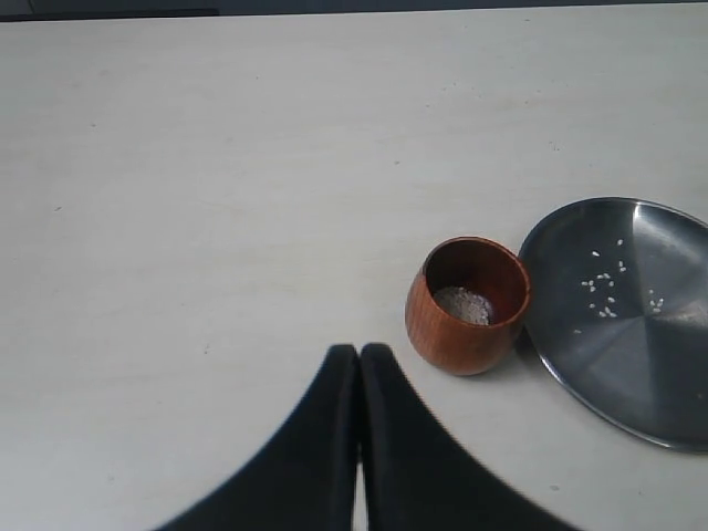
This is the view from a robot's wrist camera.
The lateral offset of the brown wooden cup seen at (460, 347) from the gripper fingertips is 6.6 centimetres right.
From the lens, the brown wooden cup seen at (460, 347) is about 34.0 centimetres away.
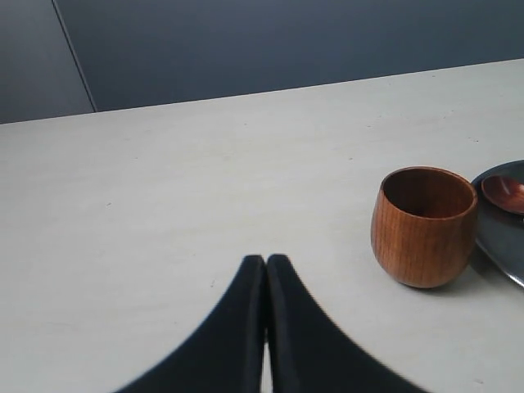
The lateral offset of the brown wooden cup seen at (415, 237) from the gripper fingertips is 10.9 centimetres right.
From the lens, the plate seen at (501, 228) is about 36.3 centimetres away.
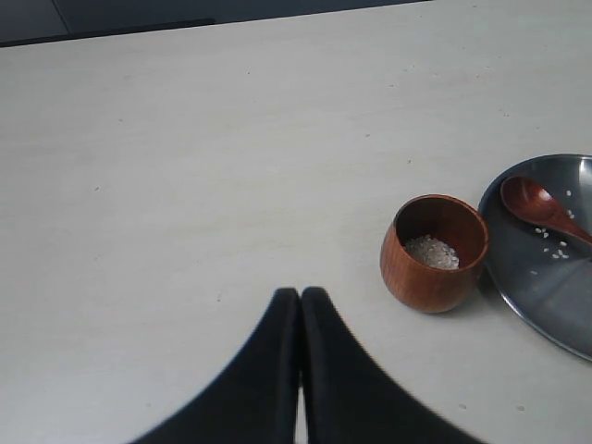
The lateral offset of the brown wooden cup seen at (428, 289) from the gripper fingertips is 9.6 centimetres right.
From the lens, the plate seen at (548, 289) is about 38.4 centimetres away.
